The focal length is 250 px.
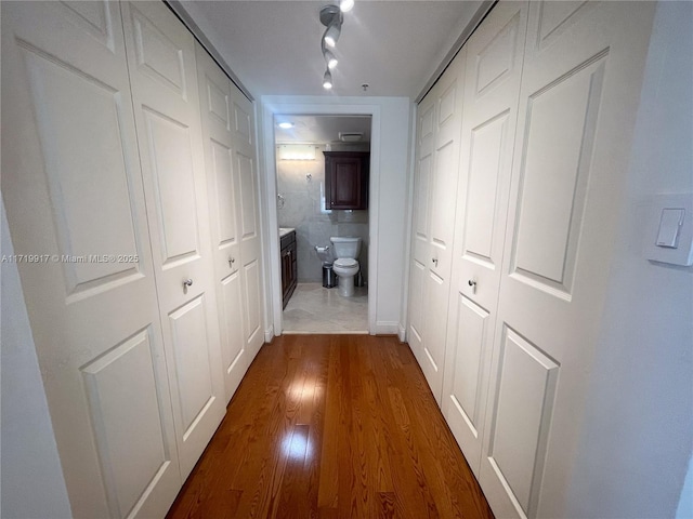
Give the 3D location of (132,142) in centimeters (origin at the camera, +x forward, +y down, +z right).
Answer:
(83, -38, -69)

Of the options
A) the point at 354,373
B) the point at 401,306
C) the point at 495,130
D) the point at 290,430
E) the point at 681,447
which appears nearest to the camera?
the point at 681,447

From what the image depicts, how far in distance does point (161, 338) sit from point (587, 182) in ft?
4.69

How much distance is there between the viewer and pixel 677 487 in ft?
1.50

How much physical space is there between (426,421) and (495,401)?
0.63 meters

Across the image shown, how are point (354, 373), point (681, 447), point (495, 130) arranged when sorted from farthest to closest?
point (354, 373) > point (495, 130) > point (681, 447)

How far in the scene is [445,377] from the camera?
1469mm

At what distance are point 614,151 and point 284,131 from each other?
3506 millimetres

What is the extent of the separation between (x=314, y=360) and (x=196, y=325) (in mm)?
1116

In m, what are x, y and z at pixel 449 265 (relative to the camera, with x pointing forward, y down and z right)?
(1.41, 0.03, 0.57)

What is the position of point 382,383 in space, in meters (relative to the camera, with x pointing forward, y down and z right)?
(1.82, 0.88, 0.26)

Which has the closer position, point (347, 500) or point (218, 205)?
point (347, 500)

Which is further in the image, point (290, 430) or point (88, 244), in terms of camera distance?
point (290, 430)

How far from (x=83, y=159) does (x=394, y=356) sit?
2.14 meters

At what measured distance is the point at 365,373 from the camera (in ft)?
6.30

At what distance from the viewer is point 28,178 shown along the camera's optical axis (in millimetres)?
551

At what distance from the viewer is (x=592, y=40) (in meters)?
0.61

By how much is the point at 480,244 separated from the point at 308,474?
1.31m

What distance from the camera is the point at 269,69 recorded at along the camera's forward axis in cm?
168

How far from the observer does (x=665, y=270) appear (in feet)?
1.54

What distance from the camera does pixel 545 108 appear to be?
0.76 metres

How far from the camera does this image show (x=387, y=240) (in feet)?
7.63
